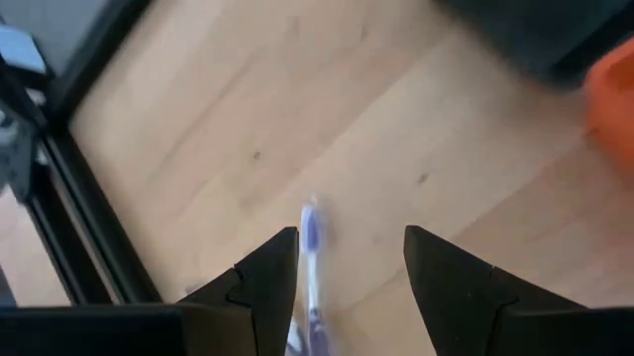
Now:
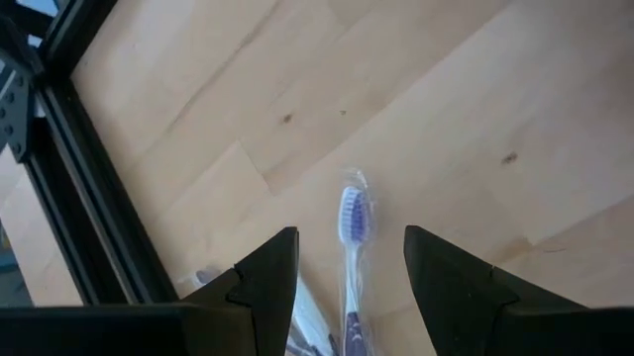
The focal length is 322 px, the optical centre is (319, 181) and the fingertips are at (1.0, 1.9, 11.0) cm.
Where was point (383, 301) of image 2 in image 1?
[338, 297]
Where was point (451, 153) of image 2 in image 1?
[381, 177]
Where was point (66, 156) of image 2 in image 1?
[67, 197]
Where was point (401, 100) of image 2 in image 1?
[343, 137]
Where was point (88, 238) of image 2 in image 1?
[86, 269]
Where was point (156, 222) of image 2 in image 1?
[149, 251]
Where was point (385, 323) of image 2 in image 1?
[341, 316]
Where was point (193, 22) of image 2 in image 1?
[179, 77]
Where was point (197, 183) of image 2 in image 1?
[185, 212]
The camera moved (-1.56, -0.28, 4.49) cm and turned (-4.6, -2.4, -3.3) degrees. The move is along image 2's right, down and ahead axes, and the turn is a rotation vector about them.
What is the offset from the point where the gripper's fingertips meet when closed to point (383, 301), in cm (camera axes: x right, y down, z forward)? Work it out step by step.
In image 1: (338, 297)
Lens distortion: small
Corrected for the turn = (338, 297) rotated by (4.6, 2.4, 3.3) degrees = (345, 270)
Parallax in x = 345 − 383 = -38 px
Pixels from centre = 345 − 319 = 26 px
Depth = (focal length × move right − pixels from centre × move ahead) / parallax = (322 × (-1.56) − 26 × 4.49) / (-38) = (-502.32 − 116.74) / (-38) = -619.06 / (-38) = 16.3 cm
Right of the camera = (x − centre x) × depth / focal length = (383 − 319) × 16.3 / 322 = 3.2 cm
Down from the camera = (y − centre y) × depth / focal length = (301 − 181) × 16.3 / 322 = 6.1 cm
From the fingertips = (right, down, depth) − fingertips = (3.2, 6.1, 16.3) − (1.0, 1.9, 11.0) = (2.2, 4.2, 5.3) cm
Between the fingers? no
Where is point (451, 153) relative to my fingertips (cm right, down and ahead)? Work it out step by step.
In image 1: (381, 177)
Lens distortion: small
Corrected for the turn = (381, 177) rotated by (4.6, 2.4, 3.3) degrees = (396, 155)
Parallax in x = 396 − 451 = -55 px
Pixels from centre = 396 − 319 = 77 px
Depth = (focal length × move right − pixels from centre × move ahead) / parallax = (322 × (-1.56) − 77 × 4.49) / (-55) = (-502.32 − 345.73) / (-55) = -848.05 / (-55) = 15.4 cm
Right of the camera = (x − centre x) × depth / focal length = (451 − 319) × 15.4 / 322 = 6.3 cm
Down from the camera = (y − centre y) × depth / focal length = (153 − 181) × 15.4 / 322 = -1.3 cm
From the fingertips = (right, down, depth) − fingertips = (6.3, -1.3, 15.4) − (1.0, 1.9, 11.0) = (5.3, -3.2, 4.4) cm
Between the fingers? no
